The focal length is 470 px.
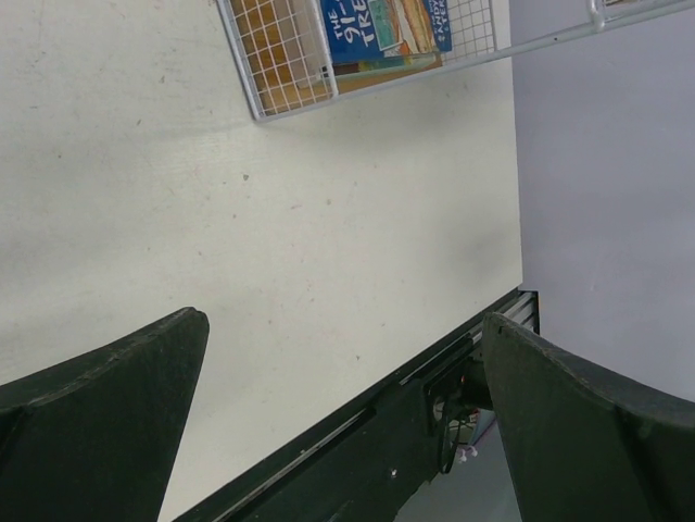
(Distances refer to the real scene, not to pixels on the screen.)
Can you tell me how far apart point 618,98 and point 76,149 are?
73.9cm

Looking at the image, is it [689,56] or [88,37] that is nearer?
[88,37]

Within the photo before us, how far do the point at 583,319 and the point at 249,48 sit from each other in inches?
28.26

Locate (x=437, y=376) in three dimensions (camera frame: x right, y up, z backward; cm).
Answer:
(11.1, -14.3, -57.8)

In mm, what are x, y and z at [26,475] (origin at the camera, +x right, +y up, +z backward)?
(-49, -33, -71)

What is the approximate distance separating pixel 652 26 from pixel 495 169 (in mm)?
292

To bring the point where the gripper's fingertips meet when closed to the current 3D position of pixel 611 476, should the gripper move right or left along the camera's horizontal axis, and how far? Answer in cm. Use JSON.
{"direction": "right", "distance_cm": 4.3}

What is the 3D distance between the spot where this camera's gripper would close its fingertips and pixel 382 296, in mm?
349

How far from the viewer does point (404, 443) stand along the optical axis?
529mm

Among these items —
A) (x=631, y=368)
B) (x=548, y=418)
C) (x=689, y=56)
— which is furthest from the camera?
(x=631, y=368)

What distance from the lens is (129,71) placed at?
28.8cm

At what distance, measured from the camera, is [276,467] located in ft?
1.281

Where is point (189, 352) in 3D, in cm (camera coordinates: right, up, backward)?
(-4.6, -2.7, -13.7)

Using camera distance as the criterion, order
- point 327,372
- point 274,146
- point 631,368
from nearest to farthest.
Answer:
1. point 274,146
2. point 327,372
3. point 631,368

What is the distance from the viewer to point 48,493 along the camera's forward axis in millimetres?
76

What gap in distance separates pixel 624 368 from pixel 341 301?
0.601m

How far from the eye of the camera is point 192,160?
0.322 meters

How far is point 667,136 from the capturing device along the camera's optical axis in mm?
676

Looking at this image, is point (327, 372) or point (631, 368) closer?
point (327, 372)

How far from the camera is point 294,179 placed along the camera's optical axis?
39.6 cm

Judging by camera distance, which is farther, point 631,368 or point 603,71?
point 631,368

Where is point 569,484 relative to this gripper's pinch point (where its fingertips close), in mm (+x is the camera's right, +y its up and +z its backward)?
(43, -23, 64)

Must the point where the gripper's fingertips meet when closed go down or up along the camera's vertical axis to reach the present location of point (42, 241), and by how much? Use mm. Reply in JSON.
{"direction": "up", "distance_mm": 29}

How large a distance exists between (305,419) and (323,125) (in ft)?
0.852

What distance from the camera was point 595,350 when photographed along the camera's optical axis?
80.5 centimetres

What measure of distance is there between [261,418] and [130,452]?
285 millimetres

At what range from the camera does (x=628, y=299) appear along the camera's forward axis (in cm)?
75.7
